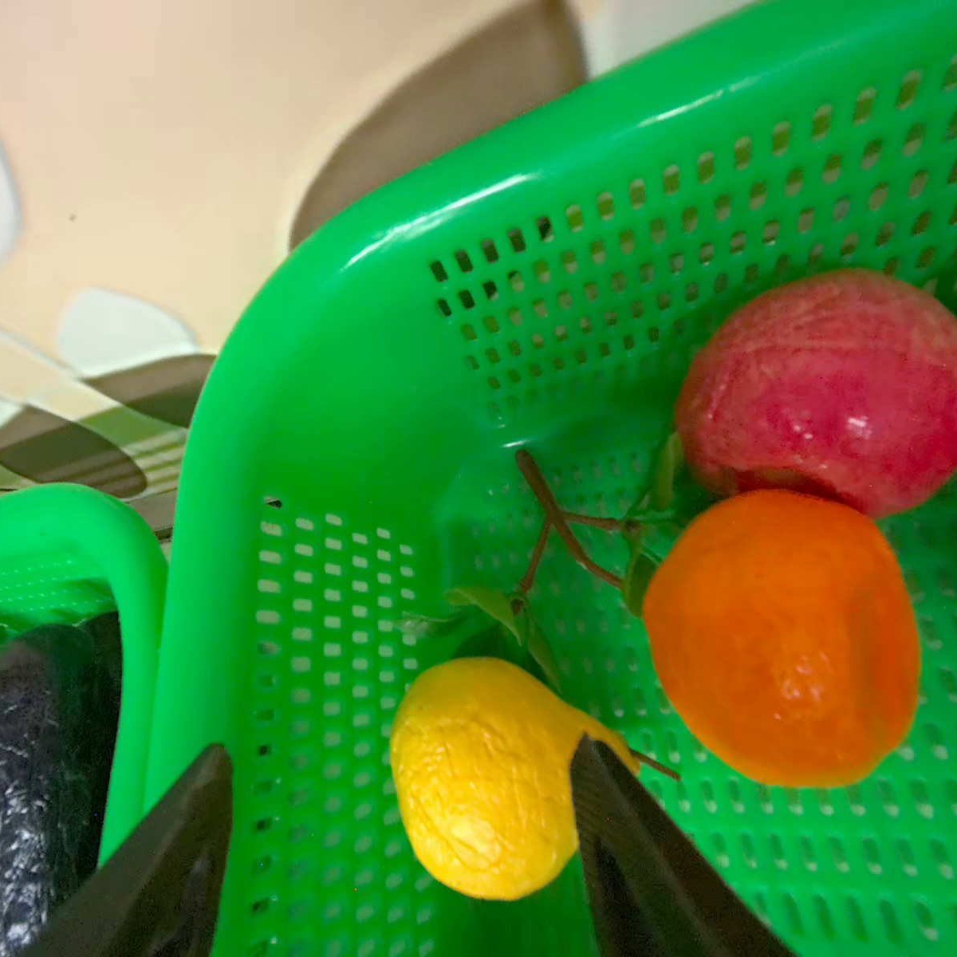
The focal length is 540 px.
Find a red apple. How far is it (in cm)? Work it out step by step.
Pixel: (833, 400)
Endpoints: (817, 493), (850, 269)
Apparent size = √((850 − 817)² + (493 − 269)²) = 226 px
Actual size ≈ 5.1 cm
Distance from the camera = focal length × actual size / apparent size = 540 × 5.1 / 226 = 12.2 cm
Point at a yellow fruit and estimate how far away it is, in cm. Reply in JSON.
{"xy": [488, 735], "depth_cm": 13.2}
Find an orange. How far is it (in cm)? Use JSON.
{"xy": [780, 620], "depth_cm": 10.8}
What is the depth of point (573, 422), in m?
0.189
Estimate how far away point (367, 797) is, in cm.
14.6
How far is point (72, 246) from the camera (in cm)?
14.8
